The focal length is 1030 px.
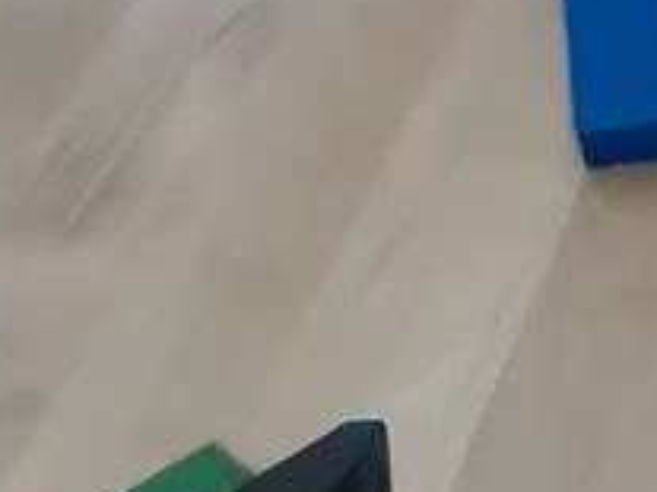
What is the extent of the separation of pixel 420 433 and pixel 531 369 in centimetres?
2.5

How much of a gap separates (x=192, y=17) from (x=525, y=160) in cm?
10.8

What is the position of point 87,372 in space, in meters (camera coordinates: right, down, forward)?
(-0.050, 0.028, 0.240)

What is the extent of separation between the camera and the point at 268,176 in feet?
0.826

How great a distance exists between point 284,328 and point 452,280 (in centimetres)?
3.7

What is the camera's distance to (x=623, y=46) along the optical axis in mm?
217

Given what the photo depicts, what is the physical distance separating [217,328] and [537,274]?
0.071 meters

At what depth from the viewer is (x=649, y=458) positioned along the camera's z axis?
0.182 meters

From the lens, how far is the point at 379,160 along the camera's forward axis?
0.796 feet

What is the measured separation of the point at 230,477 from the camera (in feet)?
0.616

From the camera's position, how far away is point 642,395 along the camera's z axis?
0.189 meters

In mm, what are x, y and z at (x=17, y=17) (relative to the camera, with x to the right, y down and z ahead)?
(-82, -62, 315)

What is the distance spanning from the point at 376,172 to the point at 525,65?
0.143 ft

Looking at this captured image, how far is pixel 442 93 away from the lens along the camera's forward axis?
0.809 ft

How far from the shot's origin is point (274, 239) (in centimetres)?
24.1

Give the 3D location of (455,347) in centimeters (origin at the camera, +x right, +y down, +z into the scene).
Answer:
(2.6, 2.1, 21.0)

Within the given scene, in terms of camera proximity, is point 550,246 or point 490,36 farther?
point 490,36

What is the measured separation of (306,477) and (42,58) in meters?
0.232

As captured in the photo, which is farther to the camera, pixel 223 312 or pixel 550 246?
pixel 223 312

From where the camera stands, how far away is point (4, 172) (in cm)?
28.3
